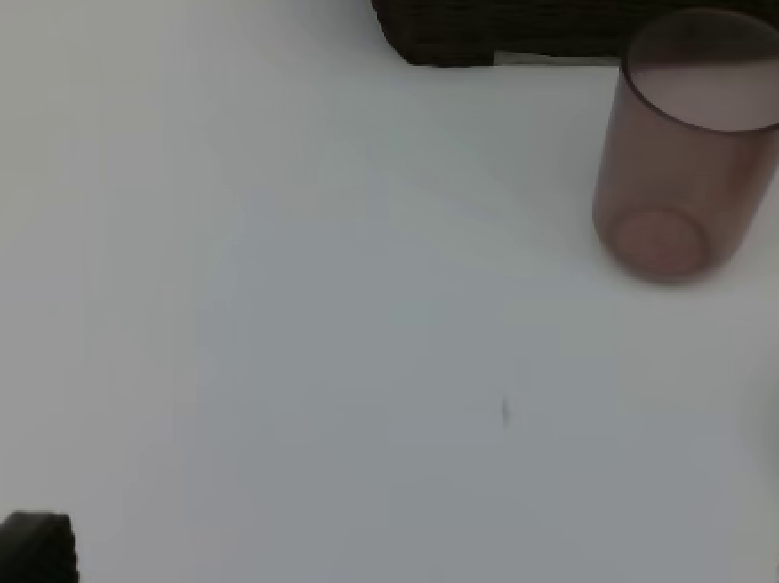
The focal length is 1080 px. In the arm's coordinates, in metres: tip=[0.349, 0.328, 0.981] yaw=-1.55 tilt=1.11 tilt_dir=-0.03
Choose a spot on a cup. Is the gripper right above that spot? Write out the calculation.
Cup: at (701, 141)
Where the gripper would land: below the image
Offset right in the image: about 0.114 m
Offset up in the image: about 0.217 m
Image right, in the arm's axes = (cos(yaw), sin(yaw)) = (cos(-1.55), sin(-1.55)) = (0.021, -1.000)
Image up, in the arm's axes = (-sin(yaw), cos(yaw)) = (1.000, 0.021)
Move = offset right * image right + offset up * image up = 0.114 * (0.021, -1.000) + 0.217 * (1.000, 0.021) = (0.219, -0.109) m
New position = tip + move = (0.349, 0.328) + (0.219, -0.109) = (0.568, 0.219) m
Distance to move = sqrt(0.219^2 + (-0.109)^2) = 0.245 m
Lined up (within 0.02 m)? 0.245 >= 0.02, so no
